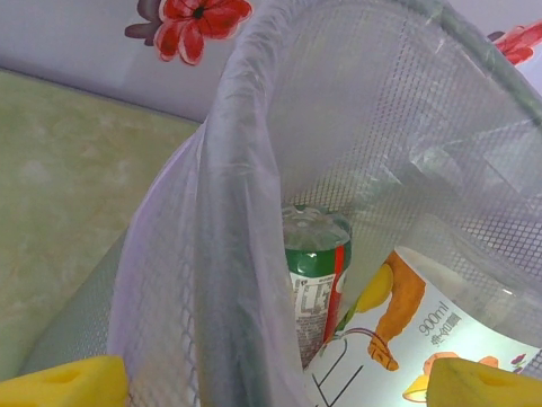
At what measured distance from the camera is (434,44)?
0.606 feet

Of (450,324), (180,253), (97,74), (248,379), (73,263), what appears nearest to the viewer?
(248,379)

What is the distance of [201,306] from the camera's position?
3.24 inches

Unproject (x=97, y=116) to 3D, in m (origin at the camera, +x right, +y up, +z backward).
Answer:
(-0.153, 0.076, -0.391)

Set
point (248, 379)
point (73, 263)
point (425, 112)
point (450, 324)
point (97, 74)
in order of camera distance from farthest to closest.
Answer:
point (97, 74), point (73, 263), point (425, 112), point (450, 324), point (248, 379)

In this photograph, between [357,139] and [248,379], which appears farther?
[357,139]

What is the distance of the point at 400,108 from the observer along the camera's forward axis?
214 mm

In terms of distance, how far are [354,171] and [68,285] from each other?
21.7cm

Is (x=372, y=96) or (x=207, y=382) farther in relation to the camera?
(x=372, y=96)

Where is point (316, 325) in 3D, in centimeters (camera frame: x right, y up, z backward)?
(2.5, -6.8, -24.4)

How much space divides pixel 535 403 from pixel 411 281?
0.138 meters

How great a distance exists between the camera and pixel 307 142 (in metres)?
0.216

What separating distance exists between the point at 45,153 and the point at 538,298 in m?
0.350

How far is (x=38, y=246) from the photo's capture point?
1.027ft

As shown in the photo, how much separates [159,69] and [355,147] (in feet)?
0.817

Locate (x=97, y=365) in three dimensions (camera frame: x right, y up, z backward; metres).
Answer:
(-0.033, -0.031, -0.084)

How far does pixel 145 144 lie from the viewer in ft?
1.350

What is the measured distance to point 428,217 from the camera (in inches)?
10.04

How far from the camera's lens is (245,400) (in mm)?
73

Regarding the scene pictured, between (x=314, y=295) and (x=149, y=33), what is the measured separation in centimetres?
26.6

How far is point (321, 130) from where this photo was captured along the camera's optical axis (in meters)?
0.212

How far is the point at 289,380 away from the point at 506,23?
48.1cm

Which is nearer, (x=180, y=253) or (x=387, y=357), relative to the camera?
(x=180, y=253)
